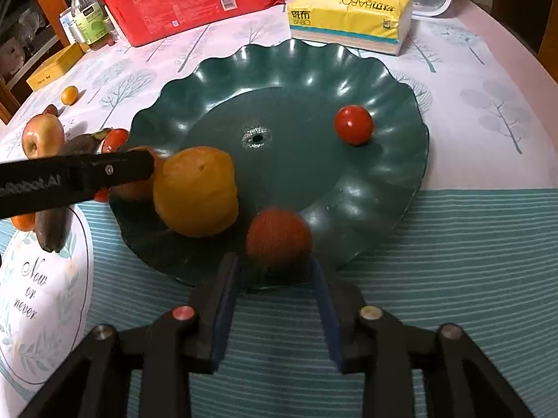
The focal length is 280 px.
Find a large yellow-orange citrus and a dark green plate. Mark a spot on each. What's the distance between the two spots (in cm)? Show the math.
Large yellow-orange citrus: at (196, 192), depth ≈ 14.1 cm
Dark green plate: at (401, 91), depth ≈ 18.6 cm
Offset across the image ≈ 15.8 cm
Depth offset = 18.6 - 14.1 = 4.5 cm
Total distance = sqrt(offset across the image^2 + depth offset^2) = sqrt(15.8^2 + 4.5^2) = 16.4 cm
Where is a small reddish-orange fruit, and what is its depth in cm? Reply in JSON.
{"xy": [279, 239], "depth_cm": 11.4}
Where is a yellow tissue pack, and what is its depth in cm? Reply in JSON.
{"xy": [349, 16], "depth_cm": 24.8}
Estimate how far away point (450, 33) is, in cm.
27.6
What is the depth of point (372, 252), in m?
0.152
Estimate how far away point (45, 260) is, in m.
0.194
